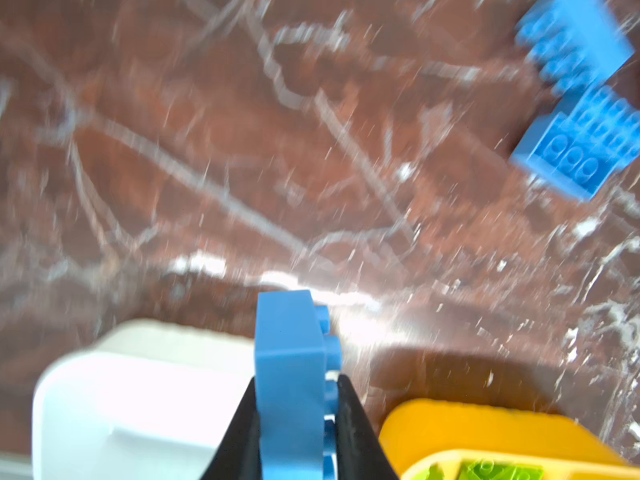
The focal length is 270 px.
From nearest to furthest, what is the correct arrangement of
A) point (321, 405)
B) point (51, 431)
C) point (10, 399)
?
point (321, 405), point (51, 431), point (10, 399)

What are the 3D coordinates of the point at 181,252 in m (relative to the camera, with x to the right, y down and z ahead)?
(-0.120, 0.010, 0.223)

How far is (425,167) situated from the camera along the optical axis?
230 millimetres

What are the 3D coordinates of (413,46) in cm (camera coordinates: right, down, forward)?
(6.9, -13.6, 20.8)

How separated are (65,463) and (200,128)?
0.862ft

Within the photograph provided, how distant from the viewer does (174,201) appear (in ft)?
0.699

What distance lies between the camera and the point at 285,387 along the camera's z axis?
0.239ft

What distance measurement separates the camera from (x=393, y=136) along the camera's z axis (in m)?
0.221

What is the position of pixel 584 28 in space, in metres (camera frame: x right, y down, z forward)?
(0.173, -0.131, 0.191)

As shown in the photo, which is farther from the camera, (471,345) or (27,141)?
(471,345)

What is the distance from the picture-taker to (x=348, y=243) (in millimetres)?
238

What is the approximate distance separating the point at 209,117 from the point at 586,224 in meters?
0.335

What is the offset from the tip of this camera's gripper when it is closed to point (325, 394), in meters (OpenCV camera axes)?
(0.010, -0.009, -0.015)

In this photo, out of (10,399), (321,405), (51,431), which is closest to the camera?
(321,405)

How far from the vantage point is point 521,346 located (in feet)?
0.924

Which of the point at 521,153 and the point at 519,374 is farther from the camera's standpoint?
the point at 519,374

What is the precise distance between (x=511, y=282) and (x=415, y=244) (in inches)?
3.95

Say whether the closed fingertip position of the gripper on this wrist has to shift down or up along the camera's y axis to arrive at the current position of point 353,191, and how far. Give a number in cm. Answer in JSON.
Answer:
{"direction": "up", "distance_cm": 8.8}

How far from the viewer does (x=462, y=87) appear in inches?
8.62

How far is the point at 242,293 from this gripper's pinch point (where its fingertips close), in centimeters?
15.7

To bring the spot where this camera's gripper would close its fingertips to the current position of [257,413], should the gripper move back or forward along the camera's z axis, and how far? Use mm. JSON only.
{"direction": "back", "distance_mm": 20}

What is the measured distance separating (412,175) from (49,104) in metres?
0.288

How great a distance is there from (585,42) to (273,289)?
0.911 ft

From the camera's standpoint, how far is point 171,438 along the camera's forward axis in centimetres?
26.3

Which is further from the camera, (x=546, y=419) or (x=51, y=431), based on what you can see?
(x=546, y=419)

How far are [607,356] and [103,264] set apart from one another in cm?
48.9

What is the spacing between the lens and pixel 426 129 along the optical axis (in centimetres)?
22.3
